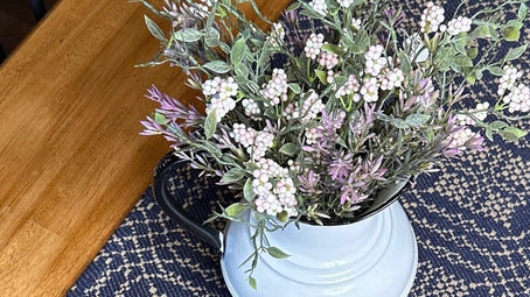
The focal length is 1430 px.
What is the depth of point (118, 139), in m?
1.32
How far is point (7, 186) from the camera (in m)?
1.29
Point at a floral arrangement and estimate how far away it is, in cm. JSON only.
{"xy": [333, 89], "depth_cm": 99.8}
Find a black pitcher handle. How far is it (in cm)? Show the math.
Pixel: (178, 207)
Edge pixels: (157, 164), (221, 254)
Size in the image = sqrt((221 - 157)**2 + (254 - 164)**2) = 110 px
True size ~ 9.2 cm
Distance from the camera = focal length * true size / size in the image = 1430 * 9.2 / 110 = 119.6 cm
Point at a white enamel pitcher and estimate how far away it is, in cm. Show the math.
Pixel: (312, 270)
Edge pixels: (158, 203), (408, 291)
Size in the image = sqrt((408 - 158)**2 + (291 - 203)**2) = 265 px
True size ~ 21.8 cm
Distance from the camera = focal length * true size / size in the image = 1430 * 21.8 / 265 = 117.6 cm
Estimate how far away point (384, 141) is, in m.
1.03
